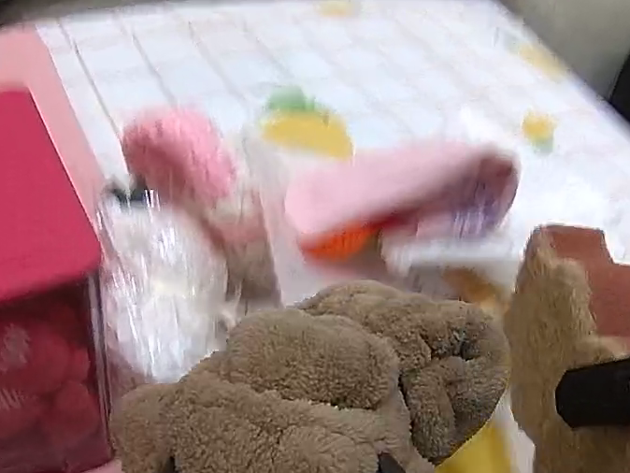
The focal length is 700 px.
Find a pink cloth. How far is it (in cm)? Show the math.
Pixel: (428, 188)
Opposite edges: (284, 200), (517, 183)
Span in pixels = √((517 - 284)² + (200 - 183)²) = 234 px
True span ≈ 10.4 cm
Distance from the camera = focal length · true span / span in pixels = 700 · 10.4 / 234 = 31.1 cm
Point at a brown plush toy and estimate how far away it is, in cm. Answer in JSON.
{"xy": [278, 433], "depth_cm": 13.0}
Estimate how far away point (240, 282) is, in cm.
32.3
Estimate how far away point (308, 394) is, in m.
0.141
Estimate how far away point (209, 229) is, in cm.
31.1
